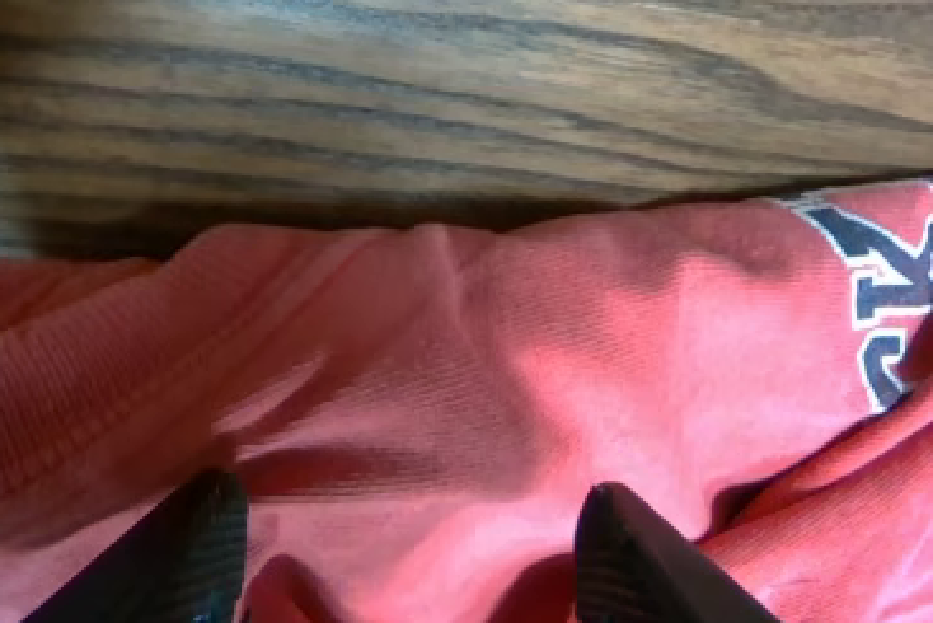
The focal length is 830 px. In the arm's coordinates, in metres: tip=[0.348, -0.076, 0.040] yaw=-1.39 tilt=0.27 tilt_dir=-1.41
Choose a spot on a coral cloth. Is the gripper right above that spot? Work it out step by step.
Coral cloth: at (891, 372)
Where the gripper would land: (381, 436)
Error right in the picture ≈ 0.097 m
Error up in the picture ≈ -0.017 m, ignoring height (the point only appears above the landing spot because of the viewpoint)
Picture right, in the arm's axes = (cos(yaw), sin(yaw)) = (cos(-1.39), sin(-1.39)) = (0.180, -0.984)
Picture up, in the arm's axes = (-sin(yaw), cos(yaw)) = (0.984, 0.180)
Move = error right · picture right + error up · picture up = 0.097 · (0.180, -0.984) + (-0.017) · (0.984, 0.180) = (0.001, -0.099) m
New position = tip + move = (0.348, -0.076) + (0.001, -0.099) = (0.349, -0.175) m
Distance to move = √(0.001² + (-0.099)²) = 0.099 m
Lined up (within 0.02 m)? 0.099 ≥ 0.02, so no
